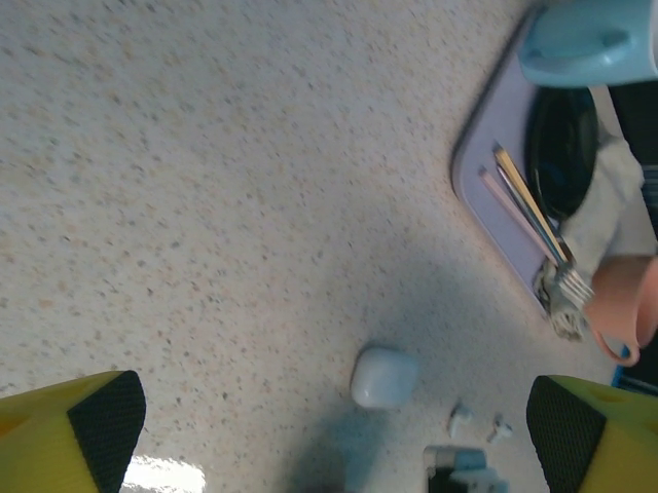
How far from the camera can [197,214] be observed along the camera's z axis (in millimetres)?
213

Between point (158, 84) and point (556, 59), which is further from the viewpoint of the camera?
point (556, 59)

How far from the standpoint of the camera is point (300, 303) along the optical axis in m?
0.263

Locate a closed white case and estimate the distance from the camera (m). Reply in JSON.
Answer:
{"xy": [385, 377], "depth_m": 0.295}

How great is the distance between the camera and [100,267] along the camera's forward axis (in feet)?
0.616

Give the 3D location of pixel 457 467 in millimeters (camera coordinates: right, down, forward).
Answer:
(72, 125, 223)

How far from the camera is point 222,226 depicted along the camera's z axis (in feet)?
0.730

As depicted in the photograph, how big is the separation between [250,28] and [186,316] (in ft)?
0.528

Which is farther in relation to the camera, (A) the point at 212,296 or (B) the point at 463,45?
(B) the point at 463,45

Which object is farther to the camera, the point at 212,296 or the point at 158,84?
the point at 212,296

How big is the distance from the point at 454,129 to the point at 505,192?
0.094 m

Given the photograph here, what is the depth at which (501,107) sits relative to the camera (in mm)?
365

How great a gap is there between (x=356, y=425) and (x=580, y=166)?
1.254ft

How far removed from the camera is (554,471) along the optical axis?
0.084 meters

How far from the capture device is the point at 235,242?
229 millimetres

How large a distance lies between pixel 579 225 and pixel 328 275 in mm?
362

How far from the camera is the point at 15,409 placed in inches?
2.78

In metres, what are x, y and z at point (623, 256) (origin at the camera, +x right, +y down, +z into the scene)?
(0.385, 0.014, 0.517)
